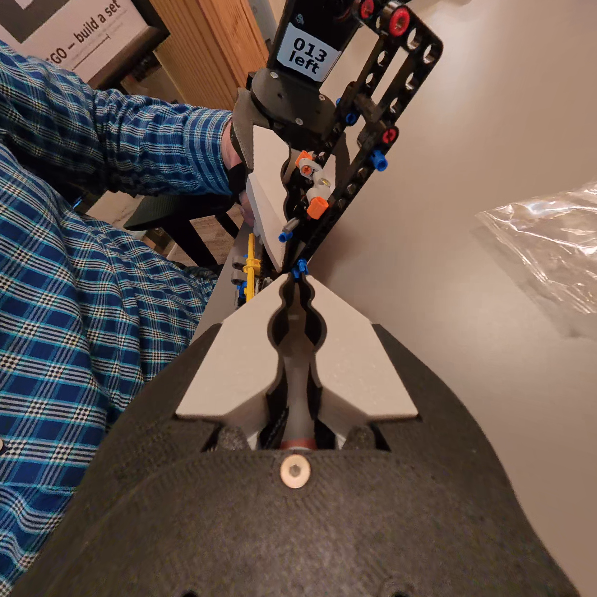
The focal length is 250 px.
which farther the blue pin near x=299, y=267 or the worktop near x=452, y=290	The worktop.
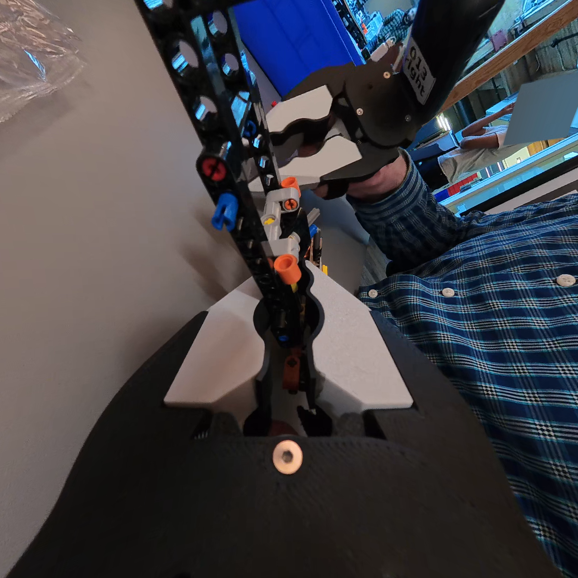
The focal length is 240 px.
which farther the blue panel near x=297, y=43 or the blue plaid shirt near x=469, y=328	The blue panel.
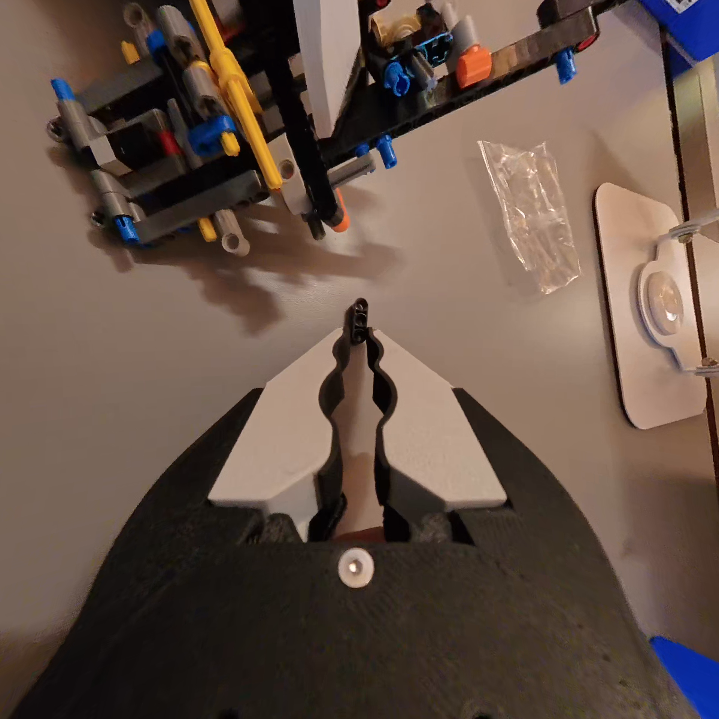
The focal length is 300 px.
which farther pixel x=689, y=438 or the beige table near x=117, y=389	Pixel x=689, y=438.
